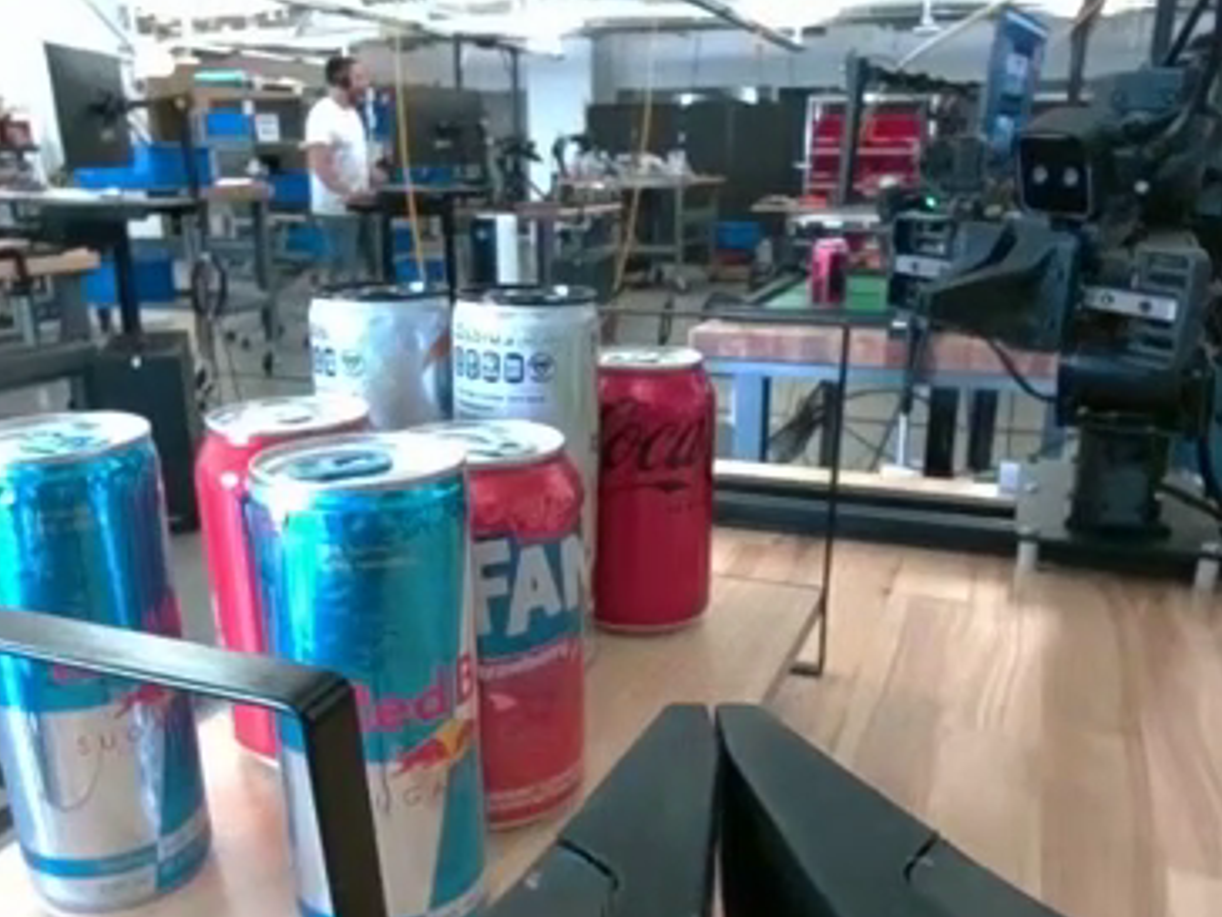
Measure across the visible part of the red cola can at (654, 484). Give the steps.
Real span ≈ 12.4 cm
Edge pixels: (652, 630), (657, 351)
Span in the image = √((657 − 652)² + (630 − 351)²) = 279 px
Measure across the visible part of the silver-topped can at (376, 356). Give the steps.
Real span ≈ 5.3 cm
Edge pixels: (314, 359), (448, 354)
Span in the image = √((448 − 314)² + (359 − 354)²) = 134 px
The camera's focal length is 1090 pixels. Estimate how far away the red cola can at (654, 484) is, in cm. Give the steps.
Depth = focal length × real span / span in the image = 1090 × 12.4 / 279 = 48.4 cm
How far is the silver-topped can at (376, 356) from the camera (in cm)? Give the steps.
Depth = focal length × real span / span in the image = 1090 × 5.3 / 134 = 43.1 cm
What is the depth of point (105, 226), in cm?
415.7
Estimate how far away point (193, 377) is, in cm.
364.4
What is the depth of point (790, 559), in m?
0.732
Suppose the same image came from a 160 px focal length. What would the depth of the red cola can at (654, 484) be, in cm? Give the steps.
Depth = focal length × real span / span in the image = 160 × 12.4 / 279 = 7.1 cm
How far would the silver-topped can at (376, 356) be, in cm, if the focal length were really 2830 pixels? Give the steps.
Depth = focal length × real span / span in the image = 2830 × 5.3 / 134 = 111.9 cm
